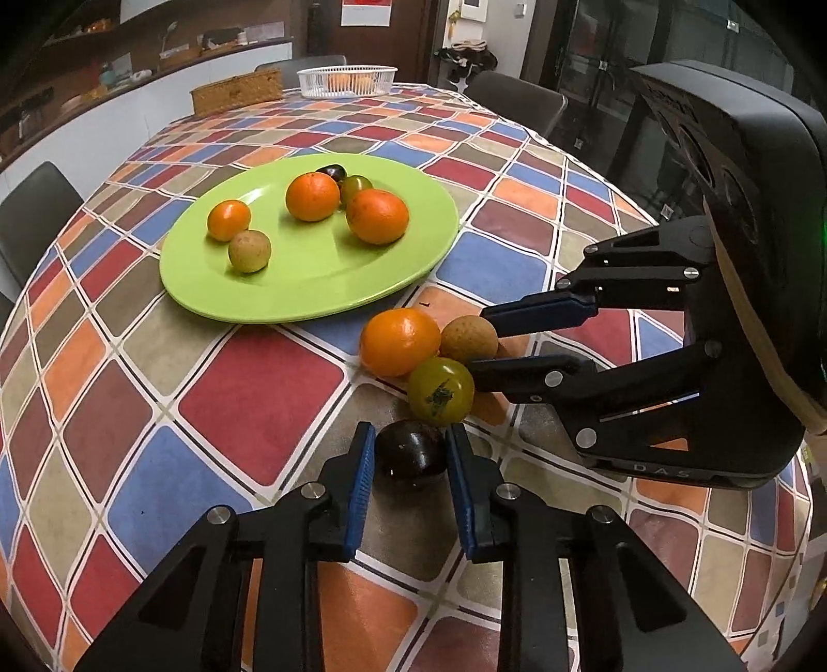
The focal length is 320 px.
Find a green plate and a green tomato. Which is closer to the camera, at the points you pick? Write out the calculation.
Green plate: at (320, 271), depth ~ 18.4 cm
Green tomato: at (440, 386), depth ~ 12.5 cm
Depths: 12.5 < 18.4
Answer: green tomato
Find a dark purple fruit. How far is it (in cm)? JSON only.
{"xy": [409, 446], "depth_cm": 11.1}
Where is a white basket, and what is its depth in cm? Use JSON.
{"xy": [349, 82], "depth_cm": 52.6}
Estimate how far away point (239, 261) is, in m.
0.163
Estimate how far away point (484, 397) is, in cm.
14.9
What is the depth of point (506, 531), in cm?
6.9
